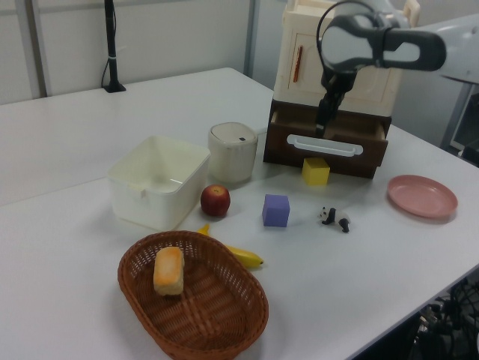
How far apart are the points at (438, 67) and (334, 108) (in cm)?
35.9
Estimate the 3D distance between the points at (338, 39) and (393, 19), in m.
0.122
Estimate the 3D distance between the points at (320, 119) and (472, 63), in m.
0.414
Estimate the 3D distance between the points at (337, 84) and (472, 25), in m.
0.361
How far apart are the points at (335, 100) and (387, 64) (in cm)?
29.2
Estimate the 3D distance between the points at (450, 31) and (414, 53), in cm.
5.8
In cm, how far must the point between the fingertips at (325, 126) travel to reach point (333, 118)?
4.2
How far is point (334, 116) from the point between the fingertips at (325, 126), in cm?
4.3
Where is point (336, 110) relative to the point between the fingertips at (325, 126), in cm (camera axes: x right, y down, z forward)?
2.9, -4.0, 0.7
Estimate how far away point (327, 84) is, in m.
1.022
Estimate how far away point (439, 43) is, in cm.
68.7
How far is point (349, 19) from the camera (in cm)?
81.9
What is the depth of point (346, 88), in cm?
101.8
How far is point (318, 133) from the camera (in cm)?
108.7
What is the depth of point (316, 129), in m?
1.089
